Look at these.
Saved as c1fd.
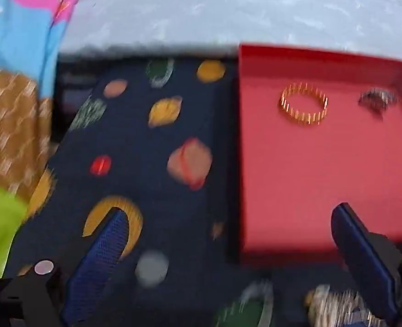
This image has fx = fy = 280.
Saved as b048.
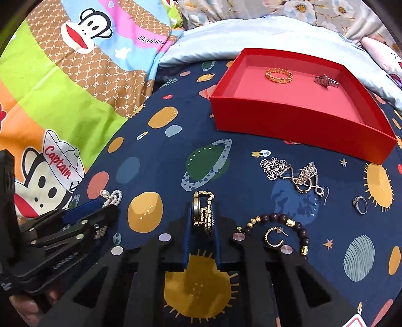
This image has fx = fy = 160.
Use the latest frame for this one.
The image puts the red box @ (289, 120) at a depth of 13 cm.
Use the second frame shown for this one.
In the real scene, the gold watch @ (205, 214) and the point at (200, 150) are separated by 8 cm, point to point.
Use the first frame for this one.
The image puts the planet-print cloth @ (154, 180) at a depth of 25 cm.
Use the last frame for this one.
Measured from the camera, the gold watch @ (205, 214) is 12 cm away.
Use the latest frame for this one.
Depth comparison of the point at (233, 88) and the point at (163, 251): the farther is the point at (233, 88).
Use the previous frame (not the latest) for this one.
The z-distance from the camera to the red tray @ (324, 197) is 23 cm.
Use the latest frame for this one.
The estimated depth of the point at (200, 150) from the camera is 18 cm.
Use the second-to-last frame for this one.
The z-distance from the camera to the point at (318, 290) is 18 cm.
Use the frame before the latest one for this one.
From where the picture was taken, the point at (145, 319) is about 18 cm away.
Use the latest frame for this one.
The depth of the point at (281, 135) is 15 cm.
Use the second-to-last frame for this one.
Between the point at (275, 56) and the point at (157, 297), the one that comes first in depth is the point at (157, 297).
